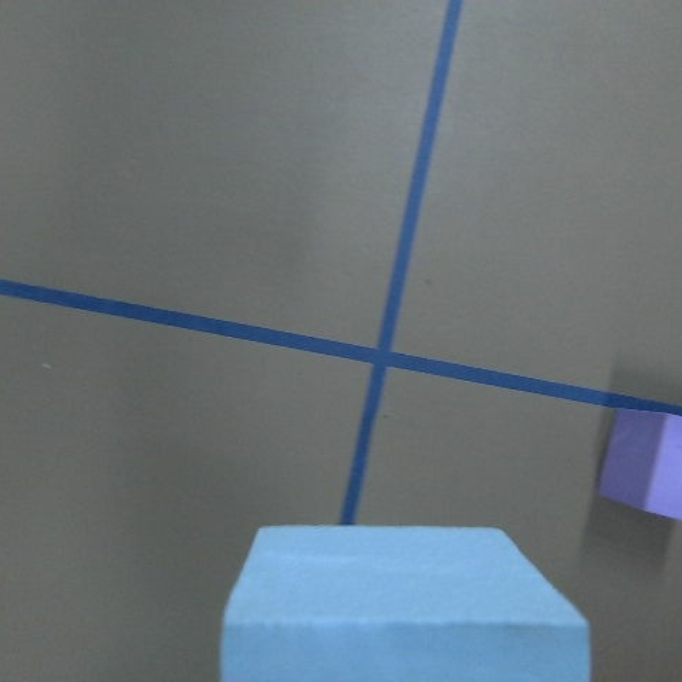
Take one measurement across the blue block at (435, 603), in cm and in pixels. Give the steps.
True size ≈ 5.5 cm
Edges: (229, 603), (569, 603)
Size in pixels = 569 − 229 = 340 px
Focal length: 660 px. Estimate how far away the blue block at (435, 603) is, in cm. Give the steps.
Distance from the camera = focal length × true size / size in pixels = 660 × 5.5 / 340 = 10.7 cm
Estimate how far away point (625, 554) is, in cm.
44.7
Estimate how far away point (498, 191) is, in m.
0.454
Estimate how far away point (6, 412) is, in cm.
41.6
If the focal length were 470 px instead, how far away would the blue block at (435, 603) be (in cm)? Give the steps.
Distance from the camera = focal length × true size / size in pixels = 470 × 5.5 / 340 = 7.6 cm
